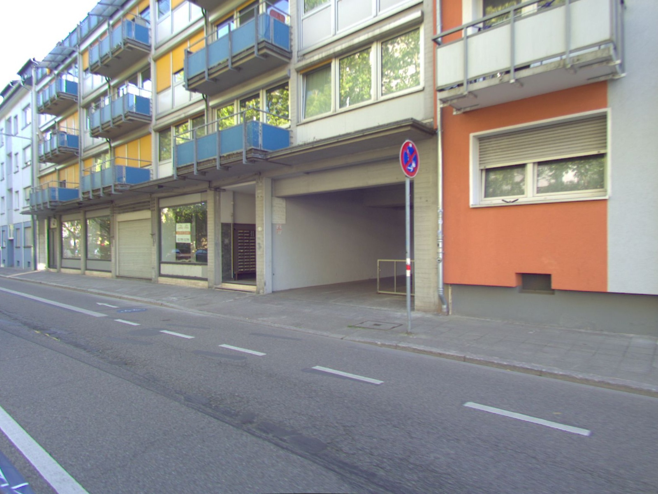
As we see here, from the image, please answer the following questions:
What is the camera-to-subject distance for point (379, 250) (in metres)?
16.8

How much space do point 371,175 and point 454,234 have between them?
2905 millimetres

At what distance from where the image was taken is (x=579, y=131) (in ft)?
23.1

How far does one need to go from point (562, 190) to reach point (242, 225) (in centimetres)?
1036

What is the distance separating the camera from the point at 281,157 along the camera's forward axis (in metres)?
10.2

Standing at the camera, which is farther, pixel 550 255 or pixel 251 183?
pixel 251 183

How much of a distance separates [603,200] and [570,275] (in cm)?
122

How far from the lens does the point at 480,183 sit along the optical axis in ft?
26.4

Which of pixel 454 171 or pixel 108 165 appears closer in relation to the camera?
pixel 454 171

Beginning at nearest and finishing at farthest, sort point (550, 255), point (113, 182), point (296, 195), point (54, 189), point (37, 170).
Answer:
point (550, 255) → point (296, 195) → point (113, 182) → point (54, 189) → point (37, 170)

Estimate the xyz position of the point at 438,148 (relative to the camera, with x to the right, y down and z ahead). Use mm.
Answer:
(2234, -1956, 8469)

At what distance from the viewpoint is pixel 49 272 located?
2503 centimetres

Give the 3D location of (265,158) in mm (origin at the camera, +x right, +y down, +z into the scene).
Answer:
(-1626, -2176, 10341)

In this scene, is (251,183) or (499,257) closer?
(499,257)

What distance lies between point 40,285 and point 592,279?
21.2 meters

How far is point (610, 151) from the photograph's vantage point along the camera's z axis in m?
6.81

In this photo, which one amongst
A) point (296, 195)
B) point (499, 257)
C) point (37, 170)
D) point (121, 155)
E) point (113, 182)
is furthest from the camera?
point (37, 170)

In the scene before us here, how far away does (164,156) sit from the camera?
1590 cm

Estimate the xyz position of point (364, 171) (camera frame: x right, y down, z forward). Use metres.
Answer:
(0.89, -1.83, 10.28)

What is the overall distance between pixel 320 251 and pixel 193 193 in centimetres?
489

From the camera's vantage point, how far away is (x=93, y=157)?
20.3 meters

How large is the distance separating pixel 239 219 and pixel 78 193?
12.2 meters

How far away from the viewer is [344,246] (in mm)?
15041
